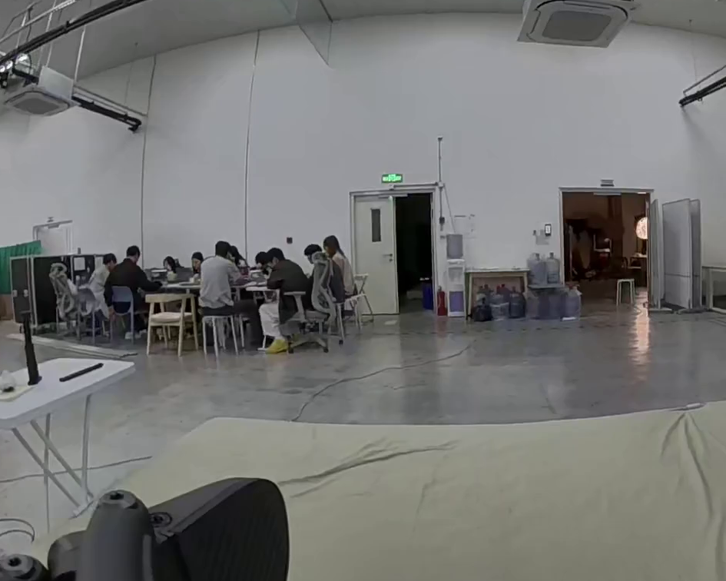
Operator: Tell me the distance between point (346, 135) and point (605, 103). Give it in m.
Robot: 4.51 metres
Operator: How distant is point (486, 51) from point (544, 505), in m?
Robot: 7.54 metres
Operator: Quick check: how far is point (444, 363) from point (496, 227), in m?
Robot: 3.48 metres
